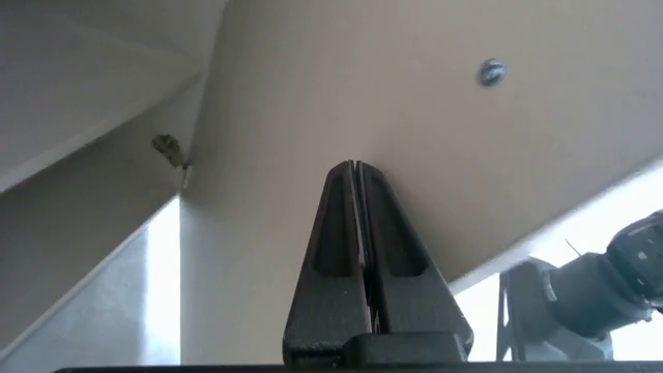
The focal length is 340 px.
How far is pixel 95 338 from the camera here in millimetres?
542

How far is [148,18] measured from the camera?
16.95 inches

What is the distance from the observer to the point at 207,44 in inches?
16.88

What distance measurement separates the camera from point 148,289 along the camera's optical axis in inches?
24.52

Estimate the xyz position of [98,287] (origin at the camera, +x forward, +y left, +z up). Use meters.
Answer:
(0.586, 0.405, -0.168)

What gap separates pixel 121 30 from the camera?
1.369 feet

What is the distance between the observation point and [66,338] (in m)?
0.53

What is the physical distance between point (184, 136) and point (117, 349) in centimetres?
36.5

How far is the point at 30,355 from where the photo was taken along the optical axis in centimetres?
49.4

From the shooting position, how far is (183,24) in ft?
1.39

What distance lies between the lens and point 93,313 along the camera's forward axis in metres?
0.56

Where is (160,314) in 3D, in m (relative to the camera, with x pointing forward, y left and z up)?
(0.608, 0.308, -0.222)

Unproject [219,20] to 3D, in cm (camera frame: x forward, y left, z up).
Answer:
(40.7, 13.5, 20.7)
